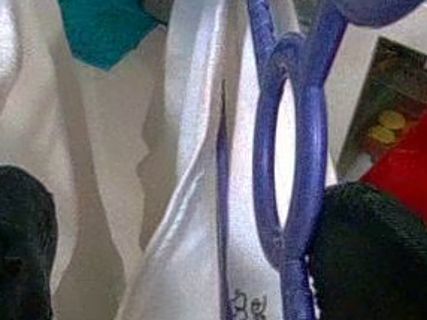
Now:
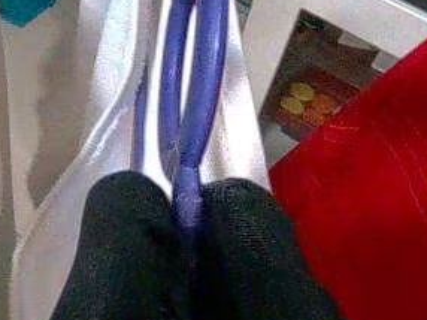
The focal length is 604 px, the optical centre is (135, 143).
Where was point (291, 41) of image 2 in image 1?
[372, 69]
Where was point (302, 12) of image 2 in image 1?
[380, 39]
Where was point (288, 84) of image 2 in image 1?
[377, 113]
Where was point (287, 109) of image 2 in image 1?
[376, 139]
